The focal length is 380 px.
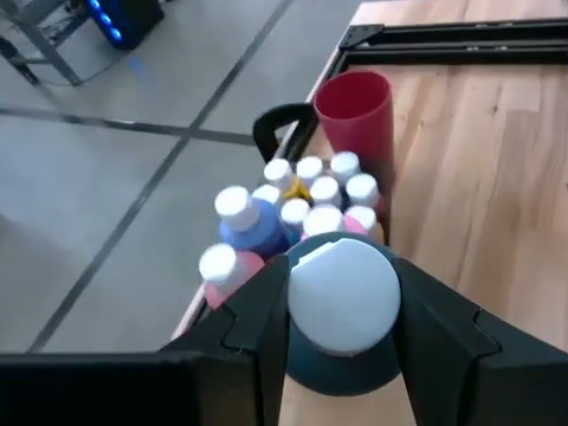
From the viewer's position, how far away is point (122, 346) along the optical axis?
58.11 inches

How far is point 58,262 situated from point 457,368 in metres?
2.151

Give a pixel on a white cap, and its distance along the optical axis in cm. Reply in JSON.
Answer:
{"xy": [344, 295], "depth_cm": 8.5}

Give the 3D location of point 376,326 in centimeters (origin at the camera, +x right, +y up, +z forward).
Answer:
(2.1, -2.5, 8.5)

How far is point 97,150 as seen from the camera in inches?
94.61

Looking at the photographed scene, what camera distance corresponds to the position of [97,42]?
11.145 ft

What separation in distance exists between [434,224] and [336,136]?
14.5 cm

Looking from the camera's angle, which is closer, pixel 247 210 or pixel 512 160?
pixel 247 210

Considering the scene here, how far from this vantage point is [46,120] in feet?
9.378

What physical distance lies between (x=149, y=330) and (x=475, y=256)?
4.487ft

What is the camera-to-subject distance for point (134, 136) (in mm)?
2355

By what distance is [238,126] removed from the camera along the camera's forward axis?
2.068 meters

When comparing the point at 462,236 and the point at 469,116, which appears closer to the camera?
the point at 462,236

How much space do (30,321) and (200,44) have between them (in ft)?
6.826

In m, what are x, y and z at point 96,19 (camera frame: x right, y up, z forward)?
(-1.428, 1.477, 2.993)

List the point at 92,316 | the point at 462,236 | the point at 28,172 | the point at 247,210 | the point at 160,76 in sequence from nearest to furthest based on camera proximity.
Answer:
the point at 247,210 → the point at 462,236 → the point at 92,316 → the point at 28,172 → the point at 160,76

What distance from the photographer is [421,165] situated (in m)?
0.458

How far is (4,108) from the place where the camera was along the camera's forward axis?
3217mm
